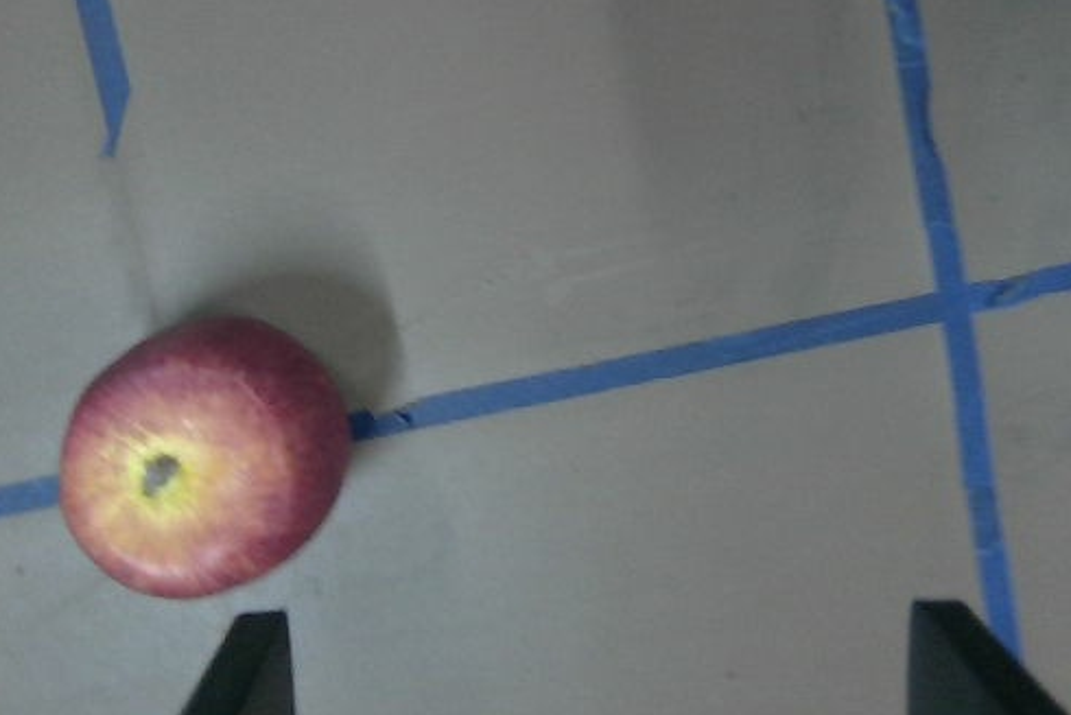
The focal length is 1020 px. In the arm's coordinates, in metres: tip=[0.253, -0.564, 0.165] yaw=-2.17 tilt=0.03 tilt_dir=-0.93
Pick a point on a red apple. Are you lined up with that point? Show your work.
Red apple: at (204, 449)
Where the gripper would land: (551, 403)
Gap right in the picture ≈ -0.094 m
Gap up in the picture ≈ 0.003 m
Picture right, in the arm's axes = (cos(yaw), sin(yaw)) = (cos(-2.17), sin(-2.17)) = (-0.564, -0.826)
Picture up, in the arm's axes = (-sin(yaw), cos(yaw)) = (0.826, -0.564)
Move = gap right × picture right + gap up × picture up = -0.094 × (-0.564, -0.826) + 0.003 × (0.826, -0.564) = (0.055, 0.076) m
Target = tip + move = (0.253, -0.564) + (0.055, 0.076) = (0.308, -0.488) m
Length of the move = √(0.055² + 0.076²) = 0.094 m
Lined up (within 0.02 m)? 0.094 ≥ 0.02, so no
